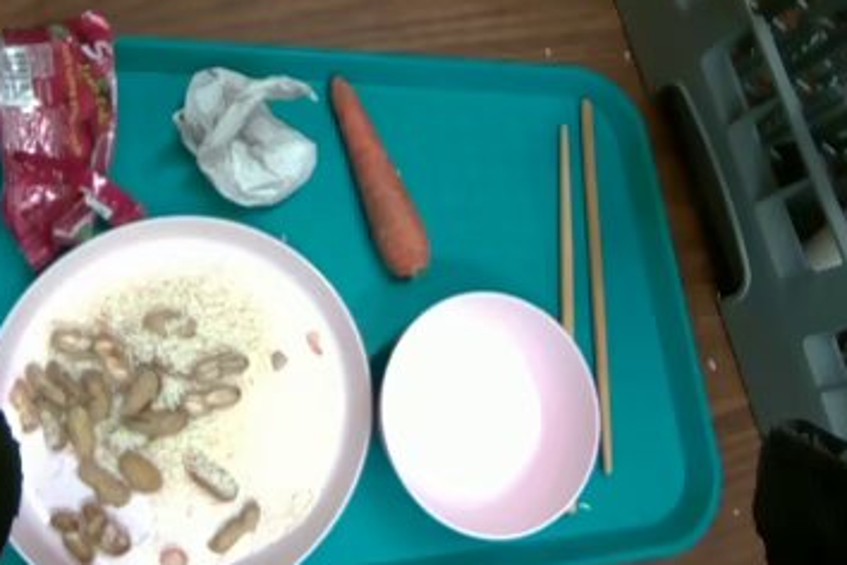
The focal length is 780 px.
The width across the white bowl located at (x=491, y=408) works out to 11.5 centimeters.
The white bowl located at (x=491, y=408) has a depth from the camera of 43.1 centimeters.
